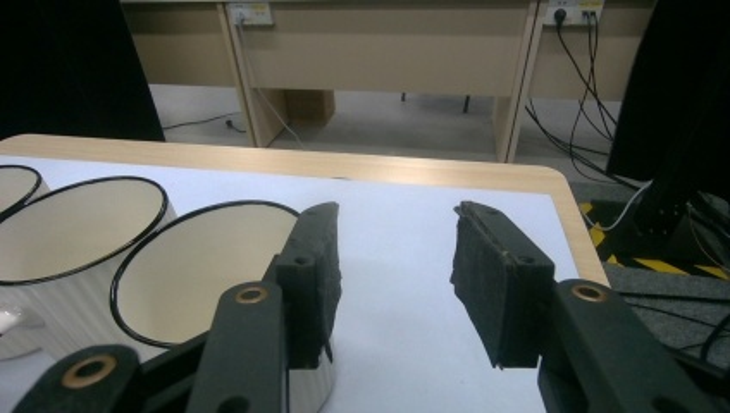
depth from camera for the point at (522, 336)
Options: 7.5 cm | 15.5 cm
7.5 cm
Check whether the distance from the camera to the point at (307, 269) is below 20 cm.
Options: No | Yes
Yes
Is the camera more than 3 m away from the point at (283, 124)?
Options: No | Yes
No
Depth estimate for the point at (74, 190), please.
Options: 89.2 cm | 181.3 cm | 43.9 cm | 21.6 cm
21.6 cm
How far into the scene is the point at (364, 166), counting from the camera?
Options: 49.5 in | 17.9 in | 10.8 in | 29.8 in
17.9 in
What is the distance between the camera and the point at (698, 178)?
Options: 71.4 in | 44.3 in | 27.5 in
44.3 in
